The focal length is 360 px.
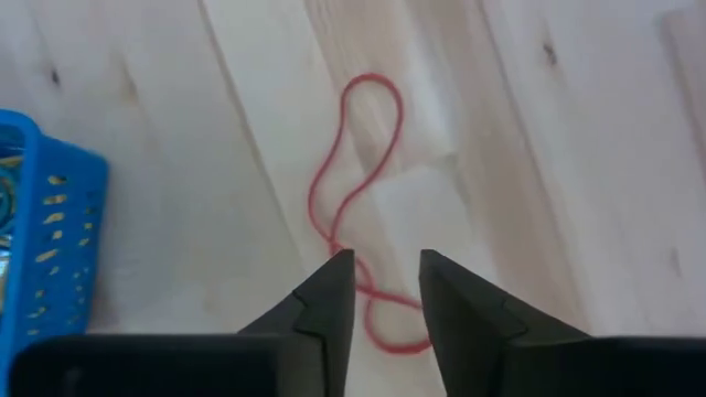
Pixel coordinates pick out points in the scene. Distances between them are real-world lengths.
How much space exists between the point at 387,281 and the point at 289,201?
0.062 m

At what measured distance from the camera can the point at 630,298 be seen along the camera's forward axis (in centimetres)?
17.8

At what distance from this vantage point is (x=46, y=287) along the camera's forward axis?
12.9 cm

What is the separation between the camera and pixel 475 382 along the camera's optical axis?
0.069 m

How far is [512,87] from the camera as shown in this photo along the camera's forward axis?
170 mm

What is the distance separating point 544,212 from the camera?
0.174 m

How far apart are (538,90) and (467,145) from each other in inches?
1.69

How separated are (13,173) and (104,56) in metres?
0.065

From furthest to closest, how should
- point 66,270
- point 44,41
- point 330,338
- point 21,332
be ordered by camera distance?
point 44,41 > point 66,270 > point 21,332 > point 330,338

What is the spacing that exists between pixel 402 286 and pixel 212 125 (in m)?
0.119

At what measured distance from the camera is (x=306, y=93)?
16.8 cm

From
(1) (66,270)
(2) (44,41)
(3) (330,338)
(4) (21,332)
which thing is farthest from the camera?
(2) (44,41)

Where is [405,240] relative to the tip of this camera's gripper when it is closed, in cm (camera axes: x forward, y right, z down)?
(6.5, 1.4, 0.1)

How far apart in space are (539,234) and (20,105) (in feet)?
0.835

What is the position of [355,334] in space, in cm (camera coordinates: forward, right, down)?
(17.6, 0.0, 6.6)

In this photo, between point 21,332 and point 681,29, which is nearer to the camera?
point 21,332

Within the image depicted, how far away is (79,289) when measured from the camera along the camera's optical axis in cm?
15.5

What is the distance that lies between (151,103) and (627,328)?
25.8cm

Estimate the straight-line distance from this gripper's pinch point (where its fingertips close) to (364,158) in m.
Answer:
0.073

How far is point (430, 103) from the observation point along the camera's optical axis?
6.68 inches

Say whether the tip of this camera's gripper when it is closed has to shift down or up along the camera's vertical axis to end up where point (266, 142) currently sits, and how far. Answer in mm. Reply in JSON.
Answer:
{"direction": "up", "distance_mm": 46}

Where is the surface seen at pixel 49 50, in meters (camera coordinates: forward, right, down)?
(0.164, -0.142, -0.070)

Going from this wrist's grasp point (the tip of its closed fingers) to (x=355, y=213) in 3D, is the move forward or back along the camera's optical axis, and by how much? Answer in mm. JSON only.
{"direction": "forward", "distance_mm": 63}

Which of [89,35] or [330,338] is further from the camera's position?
[89,35]

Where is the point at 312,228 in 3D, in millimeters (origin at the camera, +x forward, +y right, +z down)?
(172, -20, 13)

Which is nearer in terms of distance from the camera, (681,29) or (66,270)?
(66,270)

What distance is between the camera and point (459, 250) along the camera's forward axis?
17.5 centimetres
